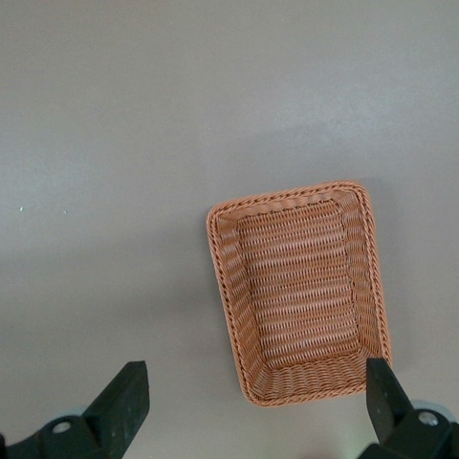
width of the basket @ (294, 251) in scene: 239 mm
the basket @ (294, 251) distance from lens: 610 mm
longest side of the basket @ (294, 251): 337 mm
